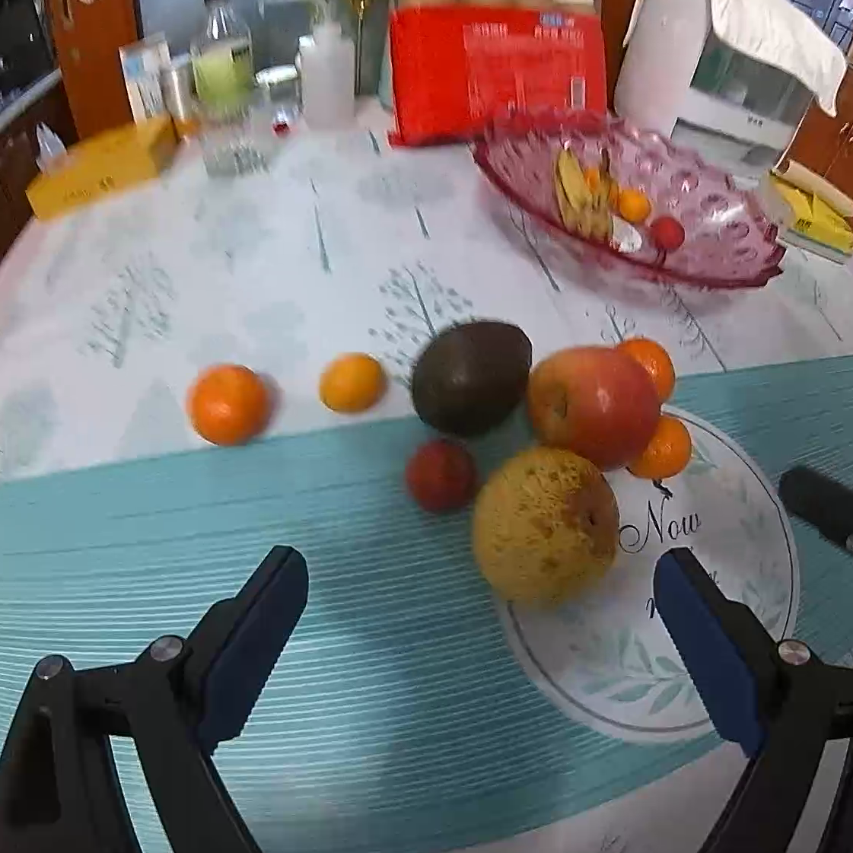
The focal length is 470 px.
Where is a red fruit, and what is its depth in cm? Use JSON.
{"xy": [593, 402], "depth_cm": 21.1}
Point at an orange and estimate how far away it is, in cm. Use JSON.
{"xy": [230, 399], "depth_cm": 21.5}
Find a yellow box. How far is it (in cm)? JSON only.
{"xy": [128, 155], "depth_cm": 33.0}
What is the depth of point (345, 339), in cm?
28.3
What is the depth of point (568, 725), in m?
0.186
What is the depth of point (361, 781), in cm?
16.1
